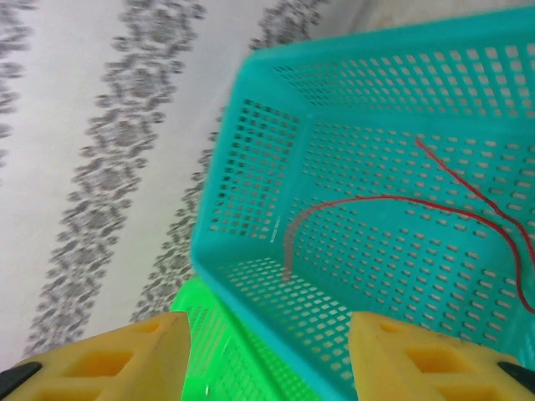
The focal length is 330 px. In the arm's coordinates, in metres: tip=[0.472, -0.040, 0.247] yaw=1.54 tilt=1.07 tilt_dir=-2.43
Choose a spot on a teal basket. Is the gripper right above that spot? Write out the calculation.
Teal basket: pixel (326, 117)
Where the gripper would land: (518, 303)
Gap right in the picture ≈ -0.159 m
Gap up in the picture ≈ 0.215 m
Picture right, in the arm's axes = (cos(yaw), sin(yaw)) = (cos(1.54), sin(1.54)) = (0.031, 1.000)
Picture up, in the arm's axes = (-sin(yaw), cos(yaw)) = (-1.000, 0.031)
Move = gap right · picture right + gap up · picture up = -0.159 · (0.031, 1.000) + 0.215 · (-1.000, 0.031) = (-0.220, -0.152) m
New position = tip + move = (0.472, -0.040) + (-0.220, -0.152) = (0.252, -0.192) m
Length of the move = √((-0.220)² + (-0.152)²) = 0.267 m
Lined up (within 0.02 m)? 0.267 ≥ 0.02, so no
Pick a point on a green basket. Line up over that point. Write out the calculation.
Green basket: pixel (232, 367)
Where the gripper would land: (518, 303)
Gap right in the picture ≈ -0.354 m
Gap up in the picture ≈ -0.097 m
Picture right, in the arm's axes = (cos(yaw), sin(yaw)) = (cos(1.54), sin(1.54)) = (0.031, 1.000)
Picture up, in the arm's axes = (-sin(yaw), cos(yaw)) = (-1.000, 0.031)
Move = gap right · picture right + gap up · picture up = -0.354 · (0.031, 1.000) + (-0.097) · (-1.000, 0.031) = (0.086, -0.357) m
New position = tip + move = (0.472, -0.040) + (0.086, -0.357) = (0.558, -0.397) m
Length of the move = √(0.086² + (-0.357)²) = 0.367 m
Lined up before moving (within 0.02 m)? 0.367 ≥ 0.02, so no
